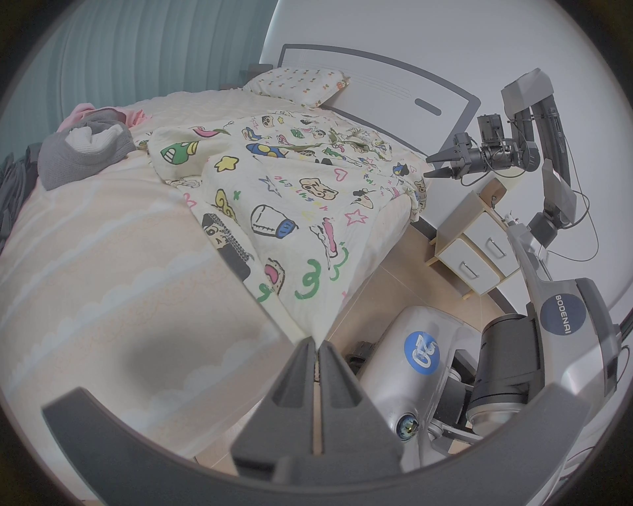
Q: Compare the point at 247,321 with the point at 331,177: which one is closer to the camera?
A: The point at 247,321, I think.
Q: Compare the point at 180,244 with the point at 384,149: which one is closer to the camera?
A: The point at 180,244, I think.
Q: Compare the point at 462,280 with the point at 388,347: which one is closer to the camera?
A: The point at 388,347, I think.
